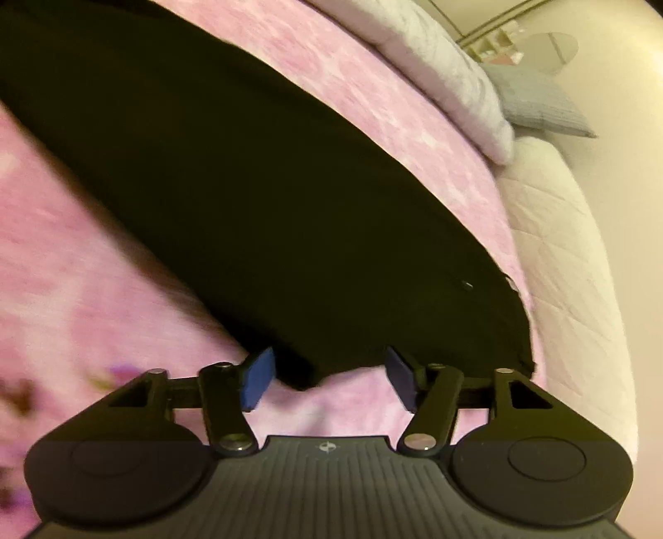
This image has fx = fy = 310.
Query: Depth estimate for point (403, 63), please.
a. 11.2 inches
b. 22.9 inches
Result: b
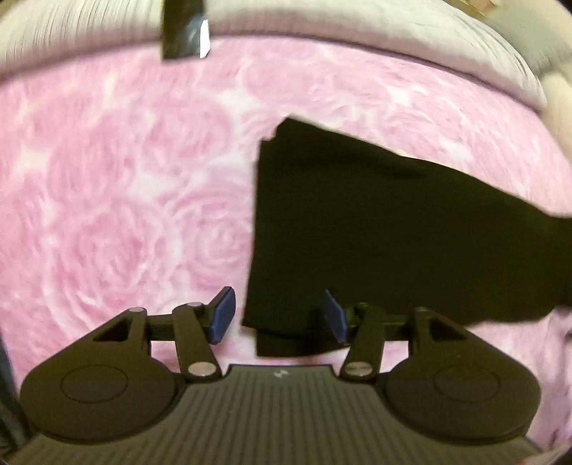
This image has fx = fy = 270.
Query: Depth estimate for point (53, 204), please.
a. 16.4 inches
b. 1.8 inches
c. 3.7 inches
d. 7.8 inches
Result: d
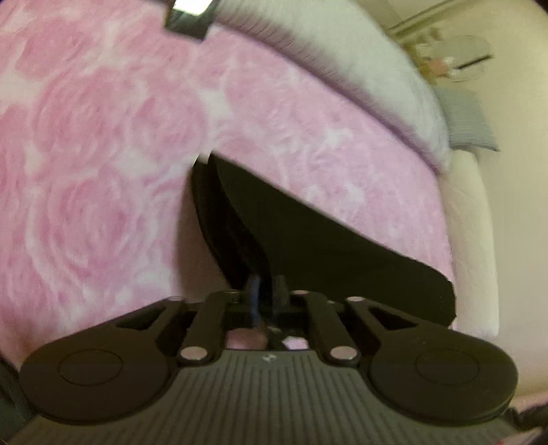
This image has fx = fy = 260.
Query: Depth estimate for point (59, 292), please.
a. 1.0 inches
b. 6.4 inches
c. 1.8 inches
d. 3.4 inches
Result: b
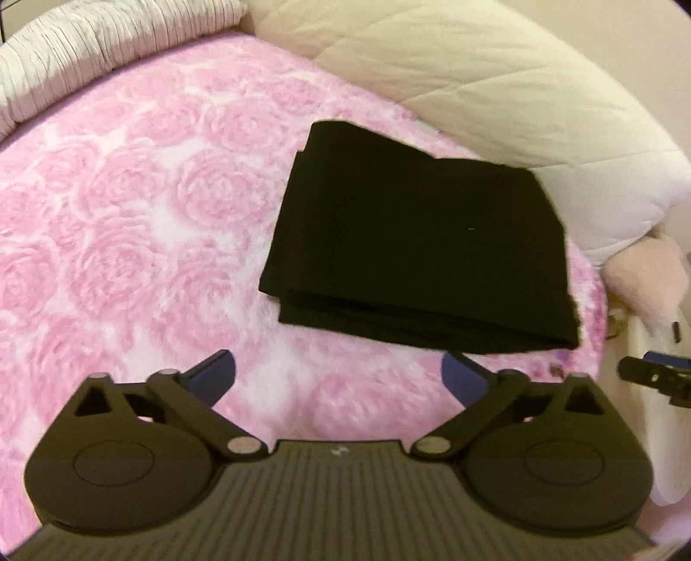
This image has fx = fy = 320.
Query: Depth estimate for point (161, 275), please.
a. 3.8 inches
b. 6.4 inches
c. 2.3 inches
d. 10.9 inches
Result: d
